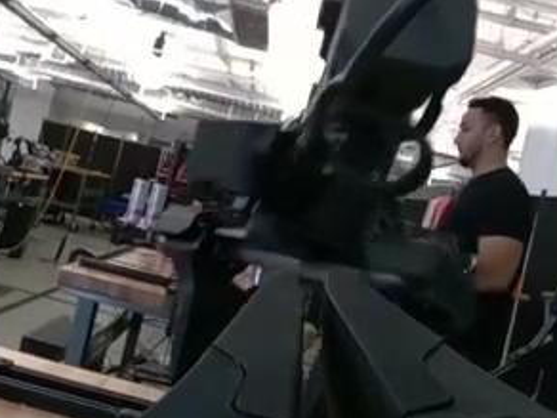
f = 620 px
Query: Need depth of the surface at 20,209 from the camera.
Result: It's 506.4 cm away.
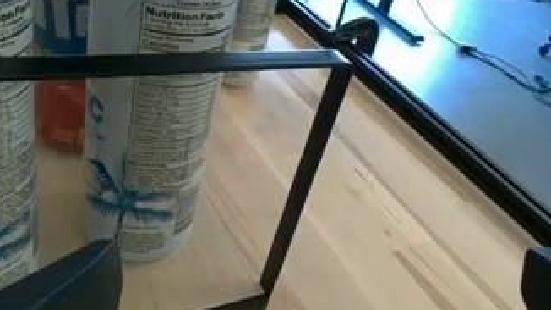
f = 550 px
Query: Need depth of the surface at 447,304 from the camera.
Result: It's 37.0 cm away.
